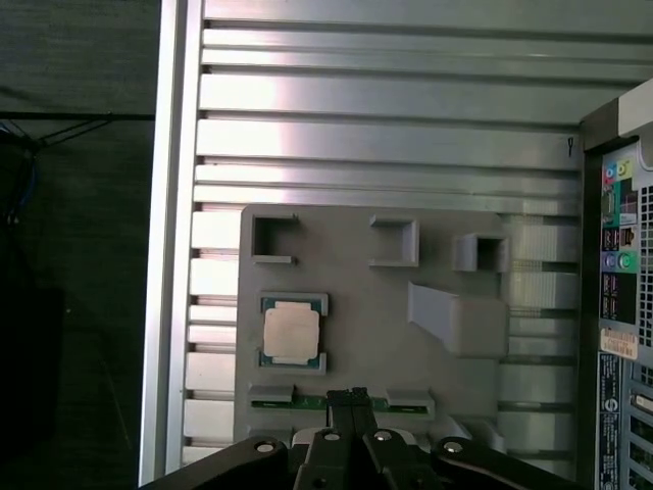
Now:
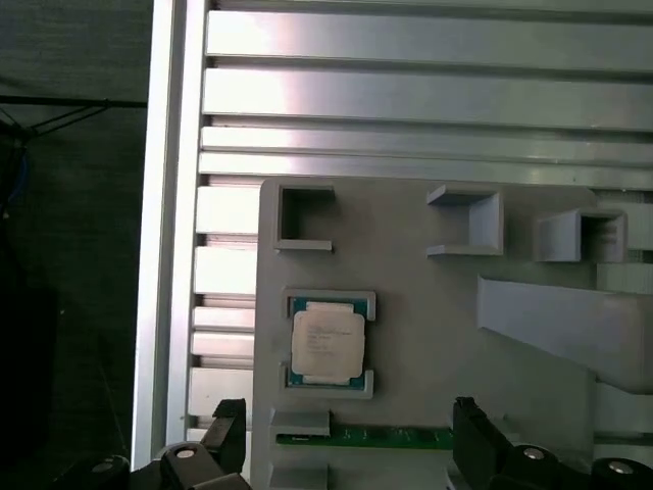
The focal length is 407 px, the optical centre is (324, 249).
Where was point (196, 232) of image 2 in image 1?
[191, 247]
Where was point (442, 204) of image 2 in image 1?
[382, 226]
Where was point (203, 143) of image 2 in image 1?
[197, 178]
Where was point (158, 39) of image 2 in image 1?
[162, 96]
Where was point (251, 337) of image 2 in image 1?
[234, 328]
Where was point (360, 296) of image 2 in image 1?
[316, 297]
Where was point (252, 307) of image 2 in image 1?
[235, 306]
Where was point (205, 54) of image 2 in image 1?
[198, 108]
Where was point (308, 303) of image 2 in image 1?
[276, 302]
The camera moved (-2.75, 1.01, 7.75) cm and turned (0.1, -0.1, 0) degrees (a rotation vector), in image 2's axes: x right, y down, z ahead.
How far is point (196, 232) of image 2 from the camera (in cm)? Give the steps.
Same point in image 1: (191, 247)
Lens distortion: small
Without the rotation = (191, 247) rotated by (-0.1, 0.1, 0) degrees = (192, 248)
Disparity in y = 248 - 232 = 16 px
Pixels from centre = 248 - 249 = -1 px
Depth = (focal length × move down - pixels from centre × move ahead) / disparity = (407 × 1.01 - (-1) × 7.75) / 16 = (411.07 - (-7.75)) / 16 = 418.82 / 16 = 26.2 cm
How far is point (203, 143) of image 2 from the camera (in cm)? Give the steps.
Same point in image 1: (197, 178)
Lens distortion: small
Without the rotation = (197, 178) rotated by (-0.1, 0.1, 0) degrees = (198, 179)
Disparity in y = 179 - 143 = 36 px
Pixels from centre = 179 - 249 = -70 px
Depth = (focal length × move down - pixels from centre × move ahead) / disparity = (407 × 1.01 - (-70) × 7.75) / 36 = (411.07 - (-542.5)) / 36 = 953.57 / 36 = 26.5 cm
